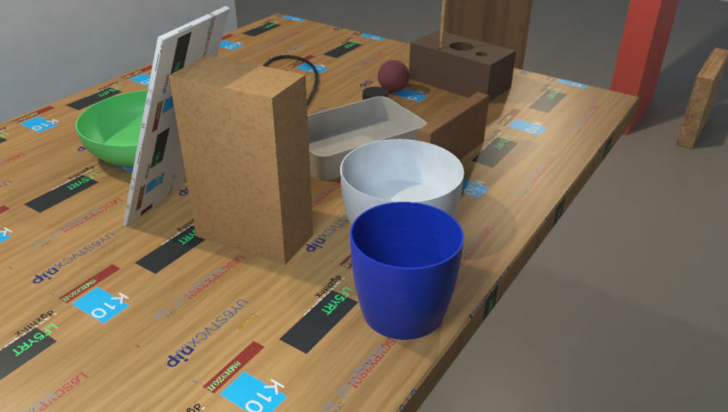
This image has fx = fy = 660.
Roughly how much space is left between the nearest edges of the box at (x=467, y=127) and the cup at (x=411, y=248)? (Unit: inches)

6.1 inches

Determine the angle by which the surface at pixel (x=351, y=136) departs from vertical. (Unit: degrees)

90 deg

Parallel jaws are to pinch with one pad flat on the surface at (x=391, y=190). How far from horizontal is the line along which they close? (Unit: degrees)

90 deg

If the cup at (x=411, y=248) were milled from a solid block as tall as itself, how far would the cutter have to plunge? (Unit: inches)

3.0 inches

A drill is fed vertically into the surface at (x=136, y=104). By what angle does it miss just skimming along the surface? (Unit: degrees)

16 deg

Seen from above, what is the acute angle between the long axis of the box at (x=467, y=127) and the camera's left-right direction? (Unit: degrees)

52 deg

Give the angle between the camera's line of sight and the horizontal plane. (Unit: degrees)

34 deg

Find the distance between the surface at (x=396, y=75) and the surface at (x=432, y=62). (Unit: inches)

2.5 inches

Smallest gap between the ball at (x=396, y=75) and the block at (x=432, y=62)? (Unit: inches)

1.0 inches

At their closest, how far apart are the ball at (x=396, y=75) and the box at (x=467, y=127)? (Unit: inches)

5.6 inches

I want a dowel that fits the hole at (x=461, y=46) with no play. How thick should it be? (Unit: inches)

1.3 inches

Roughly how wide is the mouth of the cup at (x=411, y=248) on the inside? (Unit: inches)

3.2 inches

